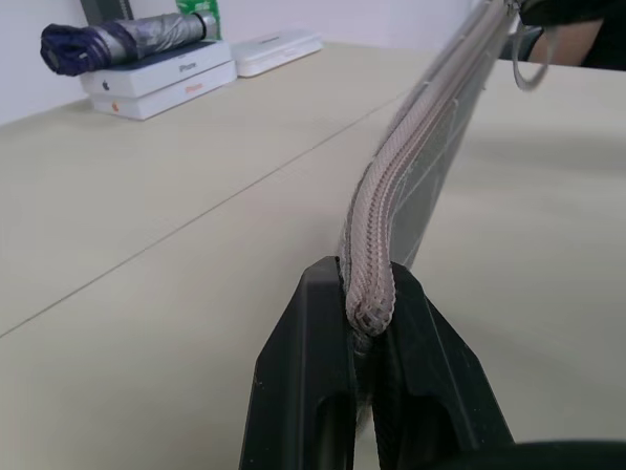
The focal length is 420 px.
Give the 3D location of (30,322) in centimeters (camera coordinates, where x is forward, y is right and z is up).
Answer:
(21.8, -15.1, -4.7)

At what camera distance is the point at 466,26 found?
133 millimetres

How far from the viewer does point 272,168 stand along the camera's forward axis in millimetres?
340

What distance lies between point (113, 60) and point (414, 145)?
18.34 inches

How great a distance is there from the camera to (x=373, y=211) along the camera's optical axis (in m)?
0.077

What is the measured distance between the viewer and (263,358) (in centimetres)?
6.3

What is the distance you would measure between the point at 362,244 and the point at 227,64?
0.536 metres

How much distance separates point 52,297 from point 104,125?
0.950 feet

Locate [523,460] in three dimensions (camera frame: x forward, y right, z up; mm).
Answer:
(49, 25, -27)

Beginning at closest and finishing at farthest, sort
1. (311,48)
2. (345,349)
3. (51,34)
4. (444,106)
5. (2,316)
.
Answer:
(345,349) → (444,106) → (2,316) → (51,34) → (311,48)

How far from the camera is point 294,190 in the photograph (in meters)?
0.308

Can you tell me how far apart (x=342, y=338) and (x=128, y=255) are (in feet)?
0.764

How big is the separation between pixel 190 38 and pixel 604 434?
0.563m

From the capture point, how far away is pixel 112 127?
1.483ft

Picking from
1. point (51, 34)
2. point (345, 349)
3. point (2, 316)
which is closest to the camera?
point (345, 349)

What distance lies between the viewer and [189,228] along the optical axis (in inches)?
11.04

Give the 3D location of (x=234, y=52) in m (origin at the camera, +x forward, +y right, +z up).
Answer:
(0.566, -0.109, 0.251)

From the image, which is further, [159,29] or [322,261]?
[159,29]

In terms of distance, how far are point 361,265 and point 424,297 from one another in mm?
12

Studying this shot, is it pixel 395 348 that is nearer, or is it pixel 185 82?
pixel 395 348

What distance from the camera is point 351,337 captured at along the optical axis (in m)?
0.065

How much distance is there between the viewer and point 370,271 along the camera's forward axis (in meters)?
0.070

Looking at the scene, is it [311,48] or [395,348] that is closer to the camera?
[395,348]
